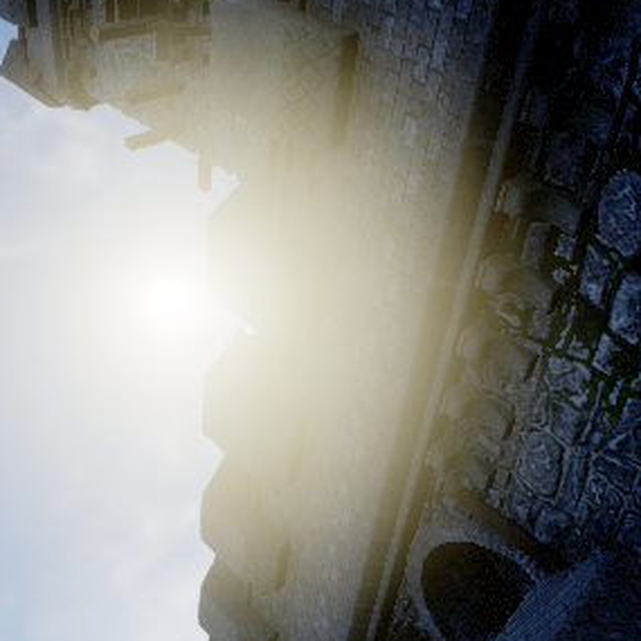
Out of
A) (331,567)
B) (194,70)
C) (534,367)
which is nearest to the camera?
(534,367)

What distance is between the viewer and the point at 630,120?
6.39 meters

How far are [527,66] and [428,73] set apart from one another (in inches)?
41.9

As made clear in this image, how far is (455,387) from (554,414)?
4.12 ft

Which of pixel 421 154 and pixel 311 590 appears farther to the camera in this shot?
pixel 311 590

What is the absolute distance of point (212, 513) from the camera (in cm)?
1366

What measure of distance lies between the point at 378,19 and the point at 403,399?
471 centimetres

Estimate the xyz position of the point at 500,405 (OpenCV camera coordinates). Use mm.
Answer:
(2239, 1015, 9045)

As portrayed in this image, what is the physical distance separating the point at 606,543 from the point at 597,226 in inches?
159

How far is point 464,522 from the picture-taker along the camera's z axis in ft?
34.1

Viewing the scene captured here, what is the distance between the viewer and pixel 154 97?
17.3 m

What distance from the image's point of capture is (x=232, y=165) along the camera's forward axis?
706 inches

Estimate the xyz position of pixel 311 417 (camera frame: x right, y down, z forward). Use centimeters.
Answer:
(-12, 140, 1111)

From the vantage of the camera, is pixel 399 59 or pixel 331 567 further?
pixel 331 567

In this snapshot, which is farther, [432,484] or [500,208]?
[432,484]

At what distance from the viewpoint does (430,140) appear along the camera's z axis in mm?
7401

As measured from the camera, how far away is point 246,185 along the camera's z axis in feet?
34.7

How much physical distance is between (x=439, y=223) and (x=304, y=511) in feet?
21.2

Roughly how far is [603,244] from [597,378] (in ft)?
5.27

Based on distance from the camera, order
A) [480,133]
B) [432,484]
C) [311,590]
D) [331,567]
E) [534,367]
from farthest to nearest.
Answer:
1. [311,590]
2. [331,567]
3. [432,484]
4. [534,367]
5. [480,133]

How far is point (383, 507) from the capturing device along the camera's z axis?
35.4 feet

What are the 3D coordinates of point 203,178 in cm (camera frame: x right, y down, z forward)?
(-331, -410, 2023)

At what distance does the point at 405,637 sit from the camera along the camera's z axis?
12.5 m
